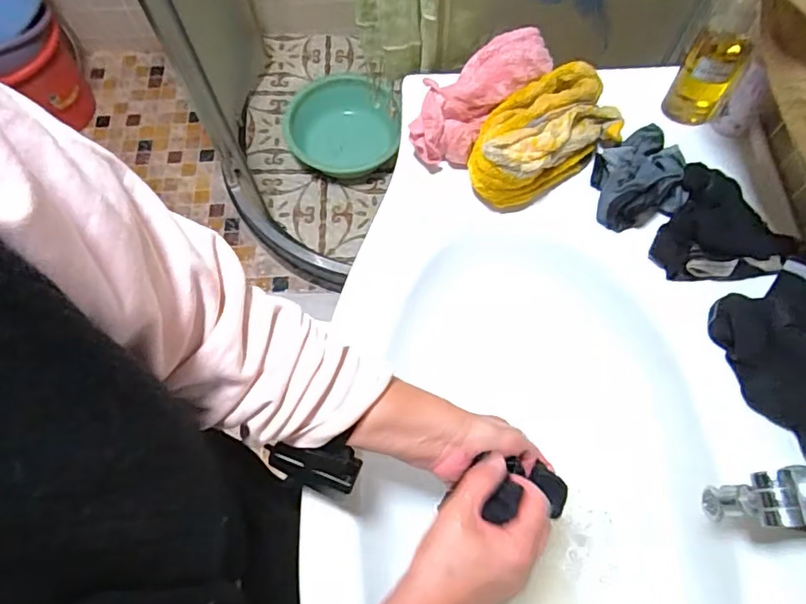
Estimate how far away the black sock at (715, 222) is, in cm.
57.8
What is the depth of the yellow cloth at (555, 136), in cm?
59.6
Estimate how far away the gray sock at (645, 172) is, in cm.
60.1
